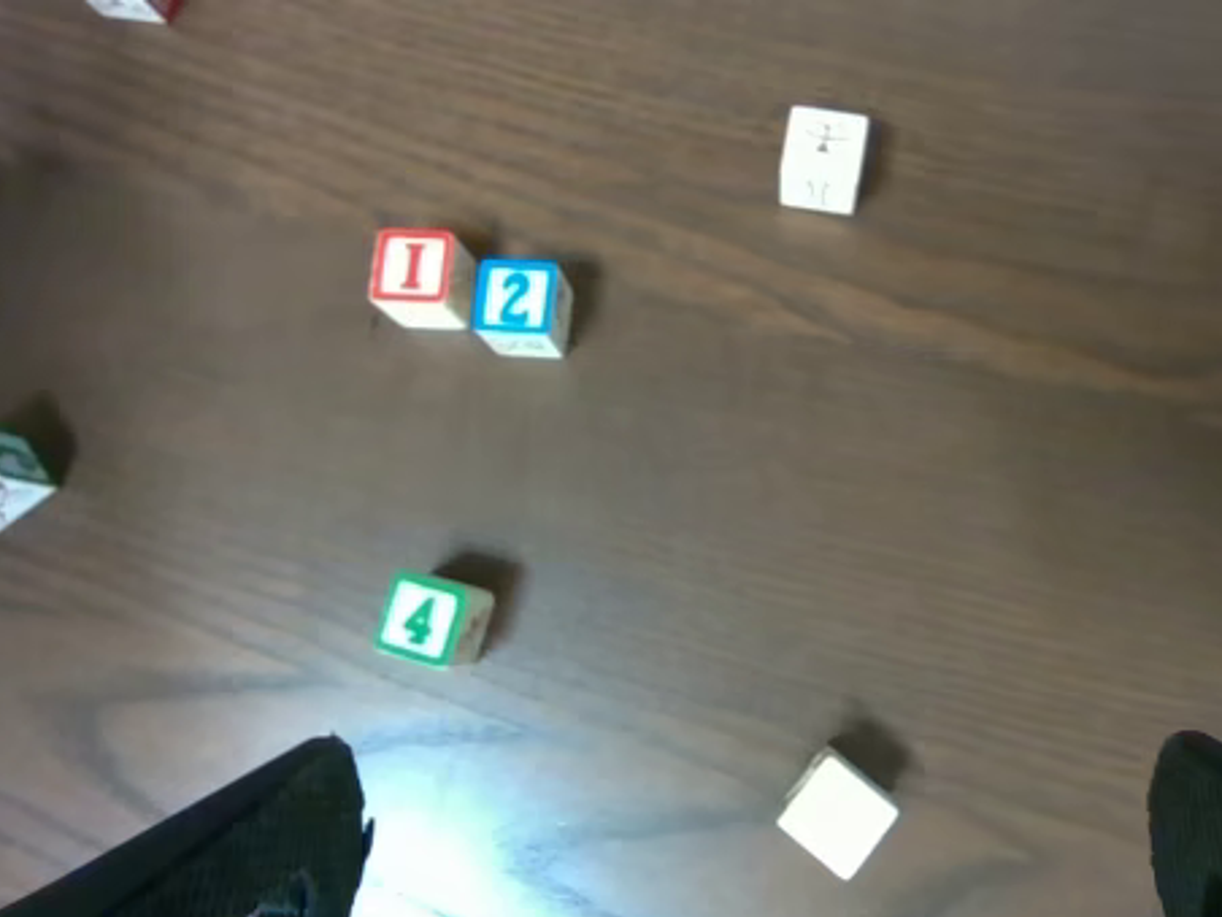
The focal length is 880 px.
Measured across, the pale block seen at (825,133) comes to 1.2 inches.
